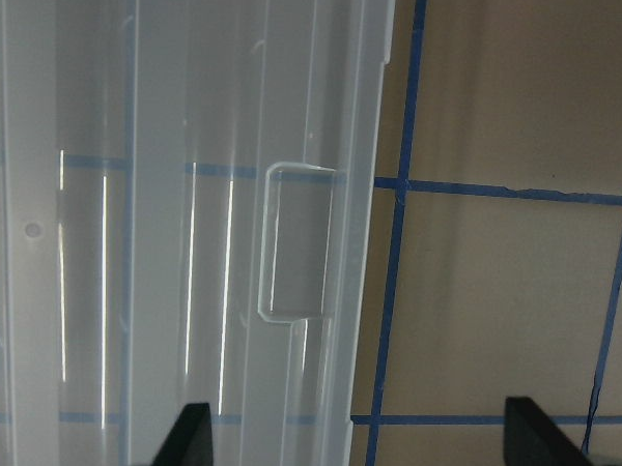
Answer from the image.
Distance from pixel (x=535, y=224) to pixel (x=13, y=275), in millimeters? approx 468 mm
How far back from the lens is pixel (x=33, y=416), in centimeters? That's 42 cm.
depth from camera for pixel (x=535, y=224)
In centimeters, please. Looks like 47 cm.
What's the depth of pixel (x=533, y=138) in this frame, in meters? 0.46 m or so.
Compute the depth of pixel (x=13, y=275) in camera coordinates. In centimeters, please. 39 cm or so.
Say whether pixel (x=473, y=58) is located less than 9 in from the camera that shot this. no
